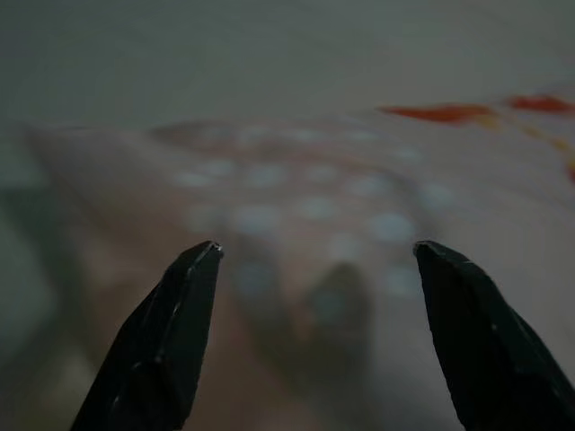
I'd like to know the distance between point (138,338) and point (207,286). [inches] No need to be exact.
1
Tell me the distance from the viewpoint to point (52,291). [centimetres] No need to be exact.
18
